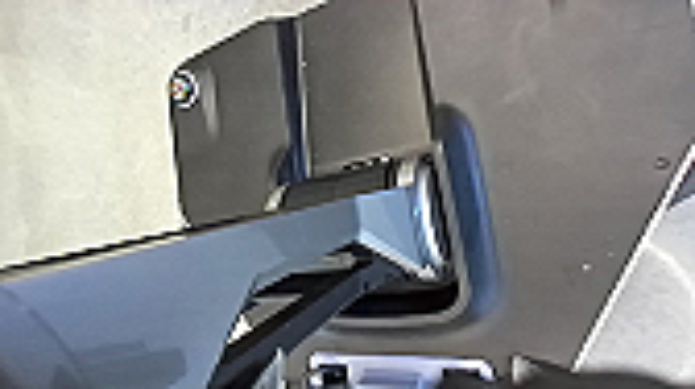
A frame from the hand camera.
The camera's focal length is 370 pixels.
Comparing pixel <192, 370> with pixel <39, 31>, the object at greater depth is pixel <39, 31>.
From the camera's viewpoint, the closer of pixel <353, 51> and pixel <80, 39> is pixel <353, 51>.
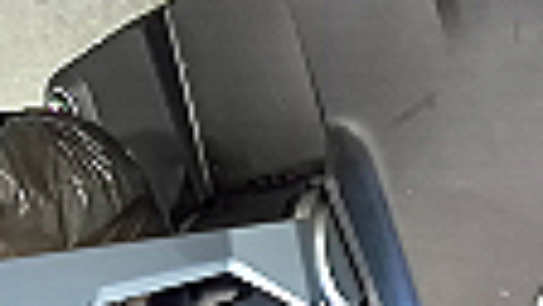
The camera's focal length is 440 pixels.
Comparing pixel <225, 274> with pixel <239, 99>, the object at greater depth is pixel <239, 99>.
